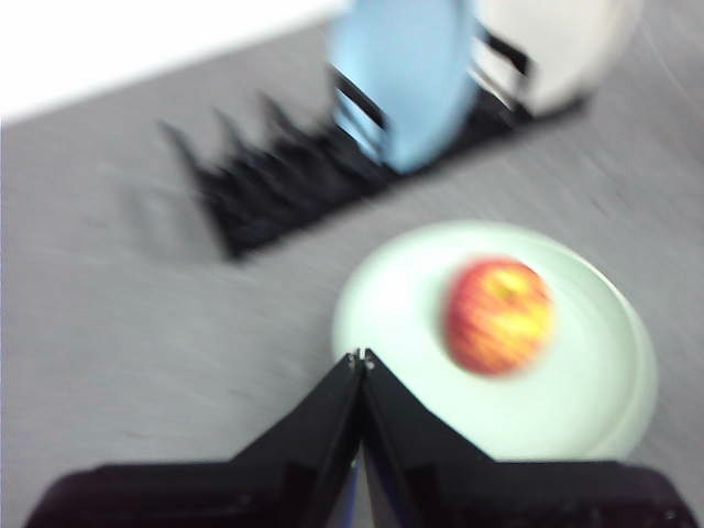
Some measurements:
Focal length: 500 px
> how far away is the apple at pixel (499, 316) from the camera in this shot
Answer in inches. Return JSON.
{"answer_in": 13.0}
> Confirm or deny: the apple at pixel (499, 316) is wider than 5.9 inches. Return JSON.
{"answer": false}
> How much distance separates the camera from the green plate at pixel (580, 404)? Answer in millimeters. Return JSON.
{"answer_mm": 327}
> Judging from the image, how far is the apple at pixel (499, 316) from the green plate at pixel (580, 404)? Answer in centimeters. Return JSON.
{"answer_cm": 7.7}
